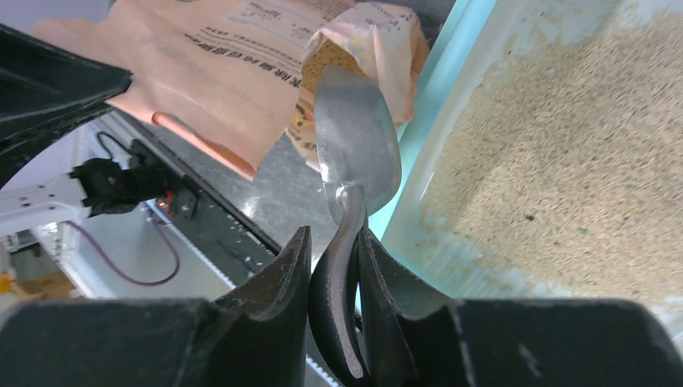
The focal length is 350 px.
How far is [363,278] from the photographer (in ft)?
0.373

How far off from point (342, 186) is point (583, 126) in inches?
10.59

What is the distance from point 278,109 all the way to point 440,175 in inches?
9.33

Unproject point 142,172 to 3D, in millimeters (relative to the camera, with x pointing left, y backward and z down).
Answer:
(352, -614, -39)

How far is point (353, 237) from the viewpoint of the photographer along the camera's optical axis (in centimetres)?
13.5

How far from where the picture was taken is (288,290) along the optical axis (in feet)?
0.273

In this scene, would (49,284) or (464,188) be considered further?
(49,284)

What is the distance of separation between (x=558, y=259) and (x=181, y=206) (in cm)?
59.3

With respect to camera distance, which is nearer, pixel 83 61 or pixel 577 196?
pixel 83 61

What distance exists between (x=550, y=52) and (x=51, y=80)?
1.257ft

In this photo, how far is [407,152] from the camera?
26.5 centimetres

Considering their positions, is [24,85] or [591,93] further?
[591,93]

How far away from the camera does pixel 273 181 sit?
1.730ft

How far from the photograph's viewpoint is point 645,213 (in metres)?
0.302

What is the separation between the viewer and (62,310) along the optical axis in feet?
0.110

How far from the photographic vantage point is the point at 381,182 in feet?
0.554

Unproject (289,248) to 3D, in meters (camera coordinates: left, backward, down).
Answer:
(0.017, -0.116, 0.018)

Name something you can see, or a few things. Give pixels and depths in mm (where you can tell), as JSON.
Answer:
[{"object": "litter box", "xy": [430, 121]}, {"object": "metal scoop", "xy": [357, 137], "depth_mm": 170}]
